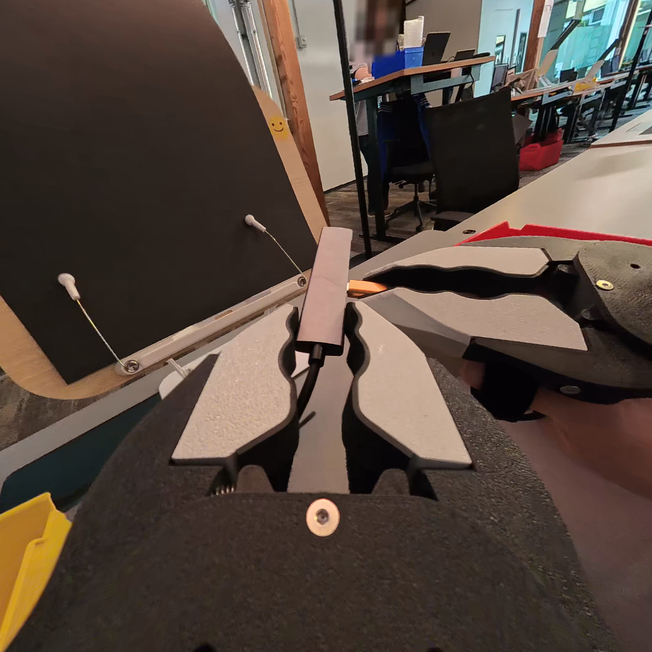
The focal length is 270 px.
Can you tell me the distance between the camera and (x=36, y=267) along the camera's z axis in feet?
0.74

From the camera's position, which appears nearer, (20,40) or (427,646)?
(427,646)

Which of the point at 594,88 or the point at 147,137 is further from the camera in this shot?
the point at 594,88

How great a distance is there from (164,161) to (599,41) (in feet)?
24.14

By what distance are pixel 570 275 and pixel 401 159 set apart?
310.5cm

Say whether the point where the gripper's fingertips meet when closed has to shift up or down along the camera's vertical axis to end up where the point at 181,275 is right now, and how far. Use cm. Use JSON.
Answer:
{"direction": "up", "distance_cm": 4.2}

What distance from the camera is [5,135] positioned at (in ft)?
0.72

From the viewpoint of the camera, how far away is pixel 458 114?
116.5 centimetres

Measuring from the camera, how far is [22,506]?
19.5cm

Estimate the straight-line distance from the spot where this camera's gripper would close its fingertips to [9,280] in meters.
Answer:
0.26

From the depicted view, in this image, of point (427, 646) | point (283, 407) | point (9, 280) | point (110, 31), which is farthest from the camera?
point (110, 31)

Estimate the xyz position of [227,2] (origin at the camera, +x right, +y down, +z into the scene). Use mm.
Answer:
(-1057, -3449, 2920)

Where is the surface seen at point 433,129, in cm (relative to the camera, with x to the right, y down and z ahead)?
(45.0, -82.4, 114.8)

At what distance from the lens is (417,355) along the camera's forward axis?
95 mm

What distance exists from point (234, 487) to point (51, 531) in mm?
236

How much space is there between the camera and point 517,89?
129.61 inches

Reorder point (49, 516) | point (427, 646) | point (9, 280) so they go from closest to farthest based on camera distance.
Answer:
point (427, 646) < point (49, 516) < point (9, 280)

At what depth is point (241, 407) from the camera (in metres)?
0.07

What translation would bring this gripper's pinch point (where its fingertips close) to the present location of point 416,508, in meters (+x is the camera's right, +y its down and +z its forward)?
(0.018, 0.042, -0.093)

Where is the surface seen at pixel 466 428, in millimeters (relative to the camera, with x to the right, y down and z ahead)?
(36, 26, 71)

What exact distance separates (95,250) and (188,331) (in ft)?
0.34

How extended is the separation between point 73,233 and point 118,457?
267mm

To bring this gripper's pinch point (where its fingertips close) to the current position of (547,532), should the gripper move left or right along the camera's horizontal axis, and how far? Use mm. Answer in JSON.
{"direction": "right", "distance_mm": 43}

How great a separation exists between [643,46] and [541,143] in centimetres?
154.5

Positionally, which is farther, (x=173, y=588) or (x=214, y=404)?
(x=214, y=404)

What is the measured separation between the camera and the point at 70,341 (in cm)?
23.6

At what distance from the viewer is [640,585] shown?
181mm
